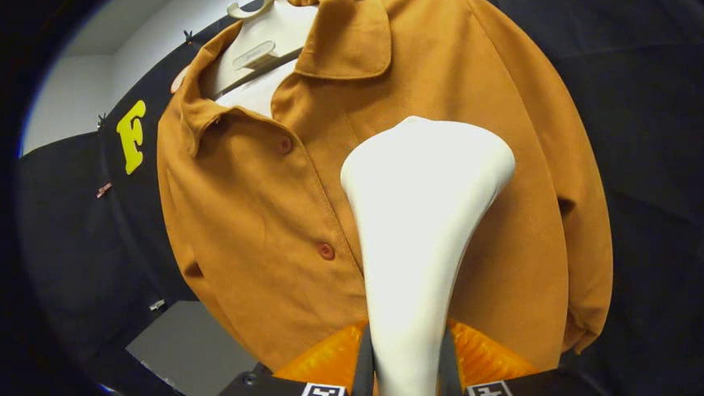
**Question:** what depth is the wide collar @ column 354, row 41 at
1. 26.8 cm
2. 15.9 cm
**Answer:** 2

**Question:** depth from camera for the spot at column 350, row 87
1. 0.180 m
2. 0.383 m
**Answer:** 1

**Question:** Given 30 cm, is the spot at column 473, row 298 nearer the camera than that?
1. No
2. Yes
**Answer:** 2

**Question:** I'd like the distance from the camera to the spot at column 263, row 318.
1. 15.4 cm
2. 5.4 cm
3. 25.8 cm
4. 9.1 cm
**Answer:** 3

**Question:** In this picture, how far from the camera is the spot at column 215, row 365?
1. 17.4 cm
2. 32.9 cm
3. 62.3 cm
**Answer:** 2

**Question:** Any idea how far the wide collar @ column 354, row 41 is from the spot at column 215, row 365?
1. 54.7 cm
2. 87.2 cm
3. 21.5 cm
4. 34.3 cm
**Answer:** 1

